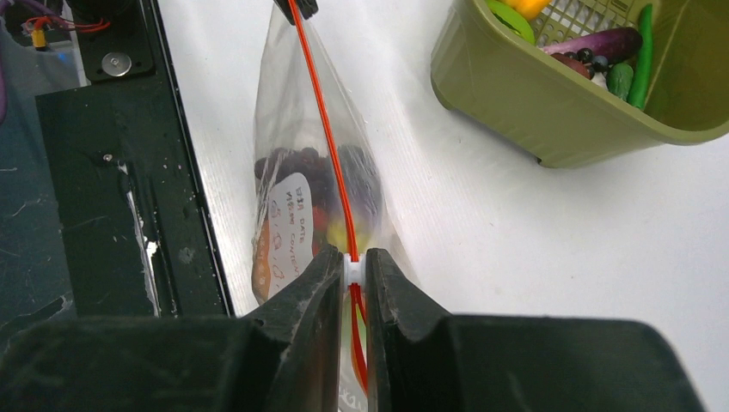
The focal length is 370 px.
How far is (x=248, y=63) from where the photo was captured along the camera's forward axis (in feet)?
1.434

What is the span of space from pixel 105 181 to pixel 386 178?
0.303 m

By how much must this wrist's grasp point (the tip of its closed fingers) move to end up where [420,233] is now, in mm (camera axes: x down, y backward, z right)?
(15, -277, 70)

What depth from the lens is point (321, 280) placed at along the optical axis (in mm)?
103

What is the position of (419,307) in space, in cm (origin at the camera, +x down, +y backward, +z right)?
(2.3, -8.3, 1.3)

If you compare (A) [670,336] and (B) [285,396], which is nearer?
(B) [285,396]

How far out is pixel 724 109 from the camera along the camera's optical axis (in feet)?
1.066

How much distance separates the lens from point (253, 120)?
1.393 ft

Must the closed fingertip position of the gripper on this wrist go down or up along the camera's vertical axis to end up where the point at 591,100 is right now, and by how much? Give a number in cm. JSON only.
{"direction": "up", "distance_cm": 10.3}

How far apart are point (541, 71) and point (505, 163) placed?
165mm

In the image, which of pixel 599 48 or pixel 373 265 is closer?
pixel 373 265

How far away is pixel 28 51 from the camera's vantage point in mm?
402

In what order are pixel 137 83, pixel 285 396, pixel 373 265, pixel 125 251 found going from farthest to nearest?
1. pixel 137 83
2. pixel 125 251
3. pixel 373 265
4. pixel 285 396

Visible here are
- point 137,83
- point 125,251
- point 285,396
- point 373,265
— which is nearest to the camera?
point 285,396

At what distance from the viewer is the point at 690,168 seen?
495 millimetres

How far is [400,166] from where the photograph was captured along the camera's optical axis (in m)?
0.439

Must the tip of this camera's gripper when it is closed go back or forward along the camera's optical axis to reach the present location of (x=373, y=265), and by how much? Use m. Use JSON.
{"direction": "back", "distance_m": 0.032}

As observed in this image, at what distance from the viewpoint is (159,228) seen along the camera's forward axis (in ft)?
1.269

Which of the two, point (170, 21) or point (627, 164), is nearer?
point (170, 21)

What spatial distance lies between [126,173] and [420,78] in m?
0.356

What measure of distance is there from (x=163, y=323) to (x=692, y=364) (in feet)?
1.997

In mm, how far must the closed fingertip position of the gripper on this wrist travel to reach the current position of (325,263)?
33

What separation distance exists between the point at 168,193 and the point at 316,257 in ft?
1.090

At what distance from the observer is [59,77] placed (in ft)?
1.317

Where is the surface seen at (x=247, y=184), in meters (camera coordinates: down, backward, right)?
(-0.022, -0.409, -0.126)

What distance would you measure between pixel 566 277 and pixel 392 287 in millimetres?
422

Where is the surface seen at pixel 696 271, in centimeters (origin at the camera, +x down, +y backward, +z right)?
(8.6, -46.6, 42.6)
